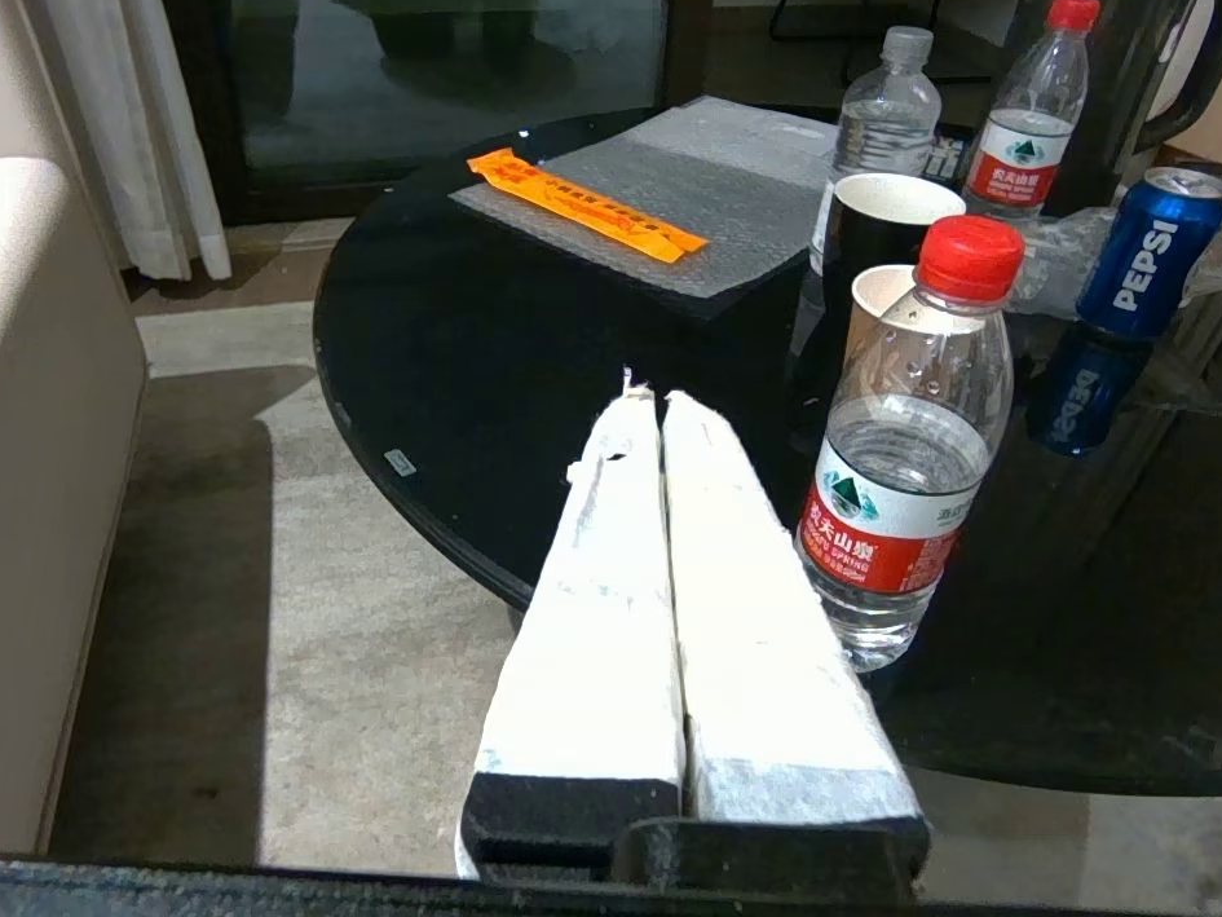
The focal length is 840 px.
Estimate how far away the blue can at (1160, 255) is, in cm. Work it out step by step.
Actual size ≈ 6.0 cm
Opposite edges: (1111, 229), (1189, 271)
Apparent size = √((1189 - 1111)² + (271 - 229)²) = 89 px
Depth = focal length · actual size / apparent size = 840 · 6.0 / 89 = 56.6 cm
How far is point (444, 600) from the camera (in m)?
0.981
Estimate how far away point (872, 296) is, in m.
0.498
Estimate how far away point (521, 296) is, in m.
0.668
